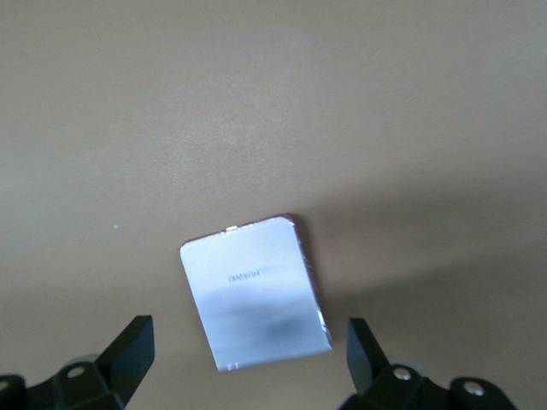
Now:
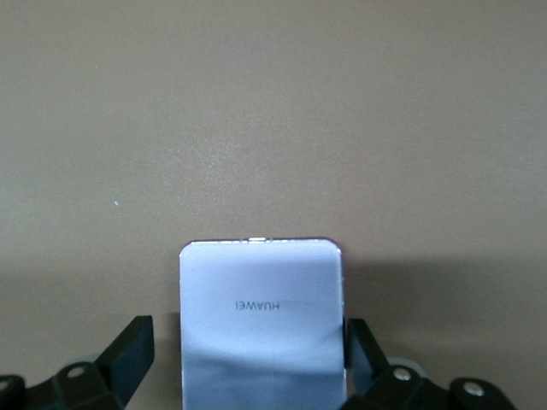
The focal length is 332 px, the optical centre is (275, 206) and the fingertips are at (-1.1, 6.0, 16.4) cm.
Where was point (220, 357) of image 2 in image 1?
[230, 324]
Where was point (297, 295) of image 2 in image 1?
[269, 262]
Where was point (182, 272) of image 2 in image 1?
[185, 266]
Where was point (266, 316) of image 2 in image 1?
[252, 282]
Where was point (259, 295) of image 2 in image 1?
[242, 268]
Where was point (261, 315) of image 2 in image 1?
[248, 282]
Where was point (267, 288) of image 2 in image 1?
[247, 262]
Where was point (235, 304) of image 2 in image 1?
[228, 278]
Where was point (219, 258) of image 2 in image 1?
[207, 249]
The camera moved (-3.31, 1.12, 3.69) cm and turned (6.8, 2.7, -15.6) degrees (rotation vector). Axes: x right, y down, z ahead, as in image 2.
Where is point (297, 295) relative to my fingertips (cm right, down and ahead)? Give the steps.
Same point in image 1: (269, 262)
Lens distortion: small
With the camera's turn undone = (269, 262) rotated by (-6.8, -2.7, 15.6) degrees = (232, 297)
Shift in x = 232 − 297 = -65 px
Pixels from centre = 232 − 275 = -43 px
Depth = (focal length × move right − pixels from centre × move ahead) / shift = (332 × (-3.31) − (-43) × 3.69) / (-65) = (-1098.92 − (-158.67)) / (-65) = -940.25 / (-65) = 14.5 cm
Right of the camera = (x − centre x) × depth / focal length = (297 − 275) × 14.5 / 332 = 1.0 cm
Down from the camera = (y − centre y) × depth / focal length = (295 − 206) × 14.5 / 332 = 3.9 cm
Offset = (right, down, depth) − fingertips = (1.0, 3.9, 14.5) − (-1.1, 6.0, 16.4) = (2.1, -2.1, -1.9) cm
Is that point where the fingertips would close? no
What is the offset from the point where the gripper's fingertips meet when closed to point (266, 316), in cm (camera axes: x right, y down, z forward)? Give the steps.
Same point in image 1: (252, 282)
Lens distortion: small
With the camera's turn undone = (252, 282) rotated by (-6.8, -2.7, 15.6) degrees = (209, 313)
Shift in x = 209 − 266 = -57 px
Pixels from centre = 209 − 275 = -66 px
Depth = (focal length × move right − pixels from centre × move ahead) / shift = (332 × (-3.31) − (-66) × 3.69) / (-57) = (-1098.92 − (-243.54)) / (-57) = -855.38 / (-57) = 15.0 cm
Right of the camera = (x − centre x) × depth / focal length = (266 − 275) × 15.0 / 332 = -0.4 cm
Down from the camera = (y − centre y) × depth / focal length = (316 − 206) × 15.0 / 332 = 5.0 cm
Offset = (right, down, depth) − fingertips = (-0.4, 5.0, 15.0) − (-1.1, 6.0, 16.4) = (0.7, -1.0, -1.4) cm
Is that point where the fingertips would close? maybe
